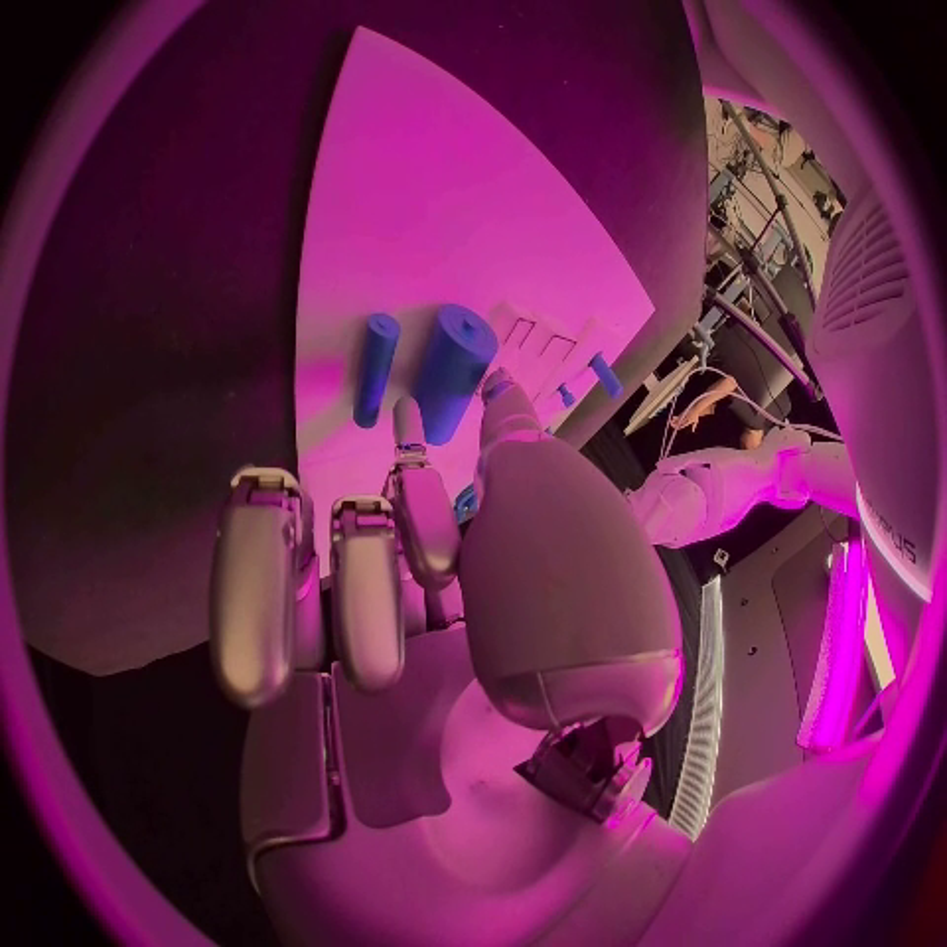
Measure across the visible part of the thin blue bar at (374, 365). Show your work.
Actual size ≈ 4.9 cm
Edges: (361, 427), (386, 313)
Apparent size = √((386 - 361)² + (427 - 313)²) = 117 px
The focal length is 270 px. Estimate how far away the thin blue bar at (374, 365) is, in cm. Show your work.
Distance = focal length × actual size / apparent size = 270 × 4.9 / 117 = 11.3 cm
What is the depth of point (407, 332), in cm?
12.6
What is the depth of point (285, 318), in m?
0.087
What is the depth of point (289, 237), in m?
0.067
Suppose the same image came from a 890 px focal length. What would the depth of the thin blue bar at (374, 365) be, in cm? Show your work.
Distance = focal length × actual size / apparent size = 890 × 4.9 / 117 = 37.3 cm
